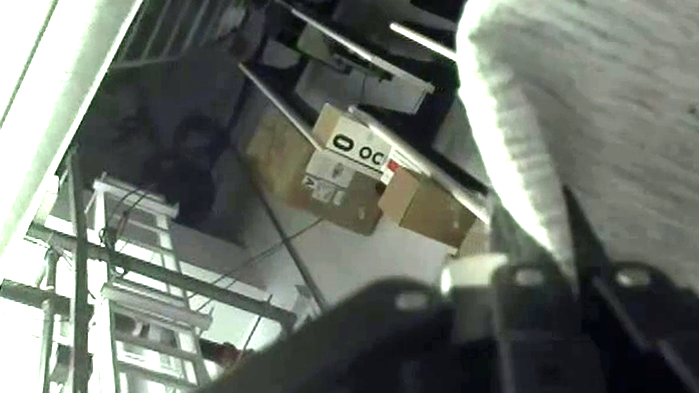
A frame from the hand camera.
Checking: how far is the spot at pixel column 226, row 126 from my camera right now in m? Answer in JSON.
{"value_m": 4.48}
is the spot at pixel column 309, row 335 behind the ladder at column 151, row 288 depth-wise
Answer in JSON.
{"value": false}
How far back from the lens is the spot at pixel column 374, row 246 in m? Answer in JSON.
{"value_m": 3.29}
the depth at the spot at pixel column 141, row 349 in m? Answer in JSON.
{"value_m": 2.74}
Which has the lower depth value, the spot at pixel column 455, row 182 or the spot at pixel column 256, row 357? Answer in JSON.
{"value": "spot at pixel column 256, row 357"}
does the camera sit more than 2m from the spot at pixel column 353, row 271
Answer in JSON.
{"value": true}
